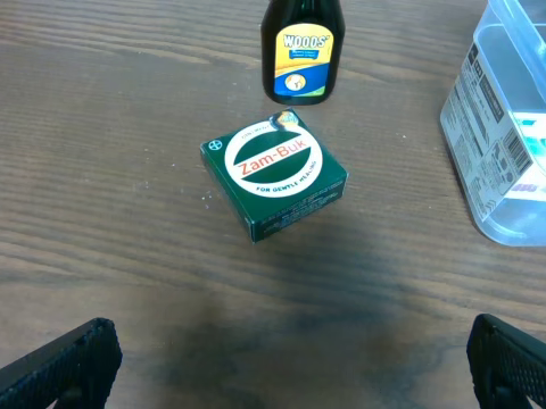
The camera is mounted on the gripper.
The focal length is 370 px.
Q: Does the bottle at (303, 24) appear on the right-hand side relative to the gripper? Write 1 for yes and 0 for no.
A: 1
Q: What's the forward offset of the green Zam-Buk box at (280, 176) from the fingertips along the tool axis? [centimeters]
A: 12.4 cm.
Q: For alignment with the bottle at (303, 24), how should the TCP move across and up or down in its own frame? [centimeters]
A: Right by 1.1 cm, up by 7.2 cm.
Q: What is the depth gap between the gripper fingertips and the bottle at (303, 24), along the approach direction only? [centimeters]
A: 17.3 cm.
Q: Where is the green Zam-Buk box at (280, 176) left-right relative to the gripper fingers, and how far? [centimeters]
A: Left by 0.2 cm.
